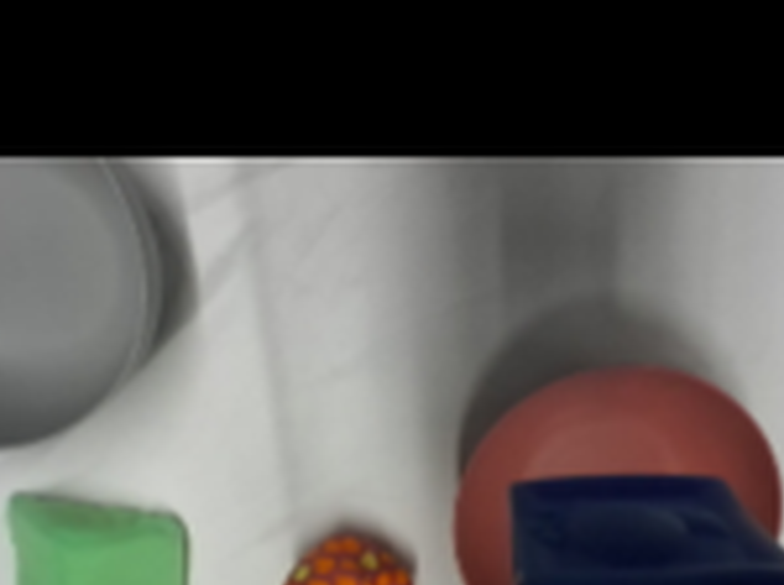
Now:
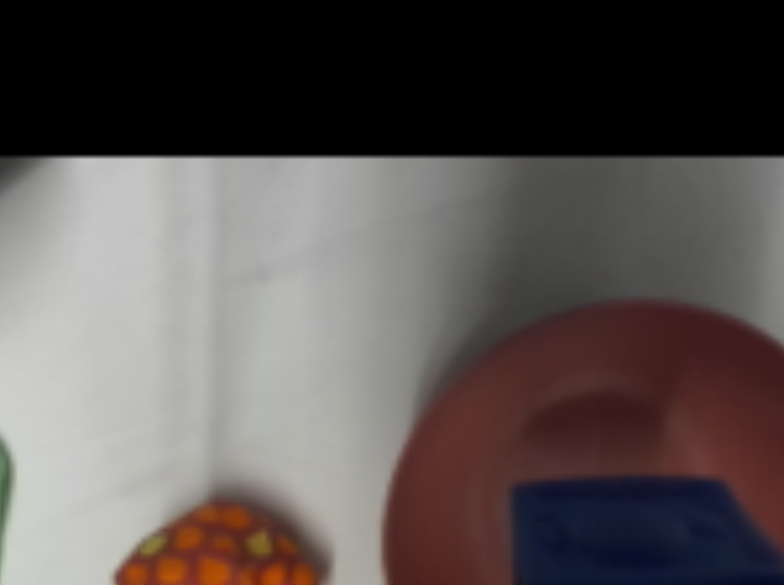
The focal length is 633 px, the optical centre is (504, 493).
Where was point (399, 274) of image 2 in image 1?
[431, 356]
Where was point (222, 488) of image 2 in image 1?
[334, 525]
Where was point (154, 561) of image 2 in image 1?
[306, 583]
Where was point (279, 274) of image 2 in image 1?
[348, 371]
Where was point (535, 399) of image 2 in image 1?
[542, 427]
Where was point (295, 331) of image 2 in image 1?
[365, 408]
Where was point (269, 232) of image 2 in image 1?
[336, 344]
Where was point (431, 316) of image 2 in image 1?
[458, 380]
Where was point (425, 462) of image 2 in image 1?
[473, 488]
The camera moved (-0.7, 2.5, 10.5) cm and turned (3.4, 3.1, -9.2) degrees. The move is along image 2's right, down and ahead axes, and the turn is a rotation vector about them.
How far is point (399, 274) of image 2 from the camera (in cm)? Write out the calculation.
In image 1: (431, 356)
Lens distortion: small
With the camera's turn undone = (431, 356) rotated by (-3.4, -3.1, 9.2) degrees = (417, 381)
Shift in y = 381 − 274 = 107 px
Pixels from centre = 381 − 493 = -112 px
Depth = (focal length × move down − pixels from centre × move ahead) ÷ shift = (633 × 2.5 − (-112) × 10.5) ÷ 107 = (1582.5 − (-1176)) ÷ 107 = 2758.5 ÷ 107 = 25.8 cm
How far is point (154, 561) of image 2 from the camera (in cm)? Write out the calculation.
In image 1: (306, 583)
Lens distortion: small
With the camera's turn undone = (306, 583) rotated by (-3.4, -3.1, 9.2) degrees = (251, 587)
Shift in x = 251 − 154 = 97 px
Pixels from centre = 251 − 504 = -253 px
Depth = (focal length × move right − pixels from centre × move ahead) ÷ shift = (633 × (-0.7) − (-253) × 10.5) ÷ 97 = (-443.1 − (-2656.5)) ÷ 97 = 2213.4 ÷ 97 = 22.8 cm
